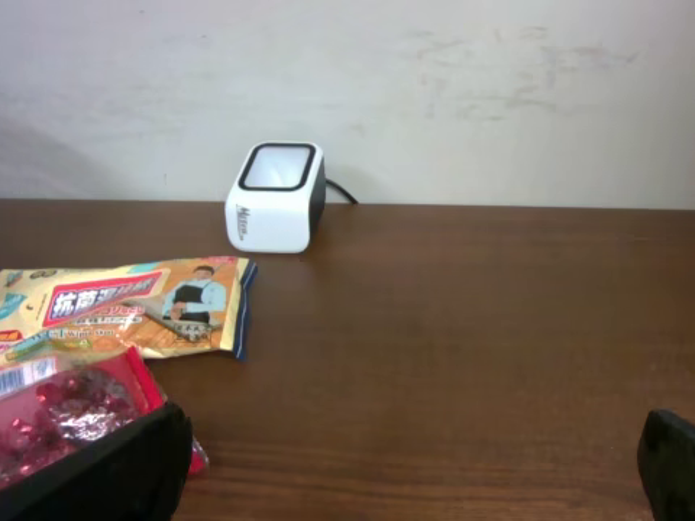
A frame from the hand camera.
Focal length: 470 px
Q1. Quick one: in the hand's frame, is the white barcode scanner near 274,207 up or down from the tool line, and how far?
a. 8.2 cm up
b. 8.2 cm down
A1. b

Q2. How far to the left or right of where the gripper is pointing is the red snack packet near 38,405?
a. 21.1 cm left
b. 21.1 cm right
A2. a

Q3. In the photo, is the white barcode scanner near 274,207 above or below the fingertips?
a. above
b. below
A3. a

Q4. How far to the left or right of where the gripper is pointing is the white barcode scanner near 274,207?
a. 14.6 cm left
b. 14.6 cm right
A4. a

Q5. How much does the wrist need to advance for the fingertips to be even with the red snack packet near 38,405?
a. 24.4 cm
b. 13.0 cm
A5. b

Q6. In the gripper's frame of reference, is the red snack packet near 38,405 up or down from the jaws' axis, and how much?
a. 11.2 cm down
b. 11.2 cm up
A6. a

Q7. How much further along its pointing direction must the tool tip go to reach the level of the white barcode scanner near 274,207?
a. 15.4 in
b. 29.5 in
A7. a

